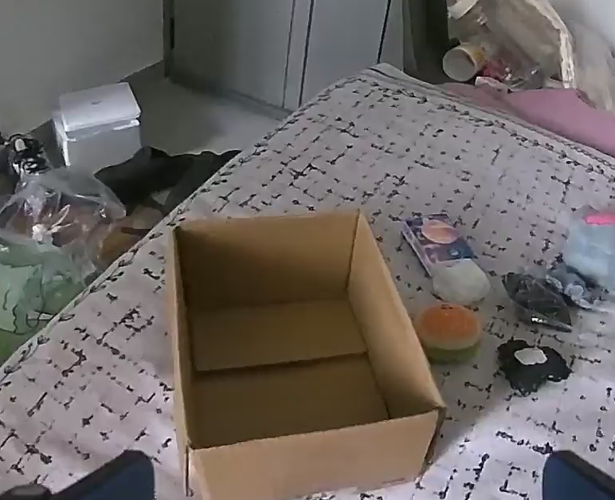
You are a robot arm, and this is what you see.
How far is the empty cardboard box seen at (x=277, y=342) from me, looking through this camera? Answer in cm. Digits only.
48.7
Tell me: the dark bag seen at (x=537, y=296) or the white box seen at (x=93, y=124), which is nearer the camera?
dark bag
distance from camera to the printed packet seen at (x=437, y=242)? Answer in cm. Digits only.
58.1
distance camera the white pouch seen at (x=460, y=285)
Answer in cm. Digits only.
53.3
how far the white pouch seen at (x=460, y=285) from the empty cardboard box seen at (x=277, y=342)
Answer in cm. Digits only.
17.8
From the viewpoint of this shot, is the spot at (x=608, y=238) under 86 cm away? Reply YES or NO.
YES.
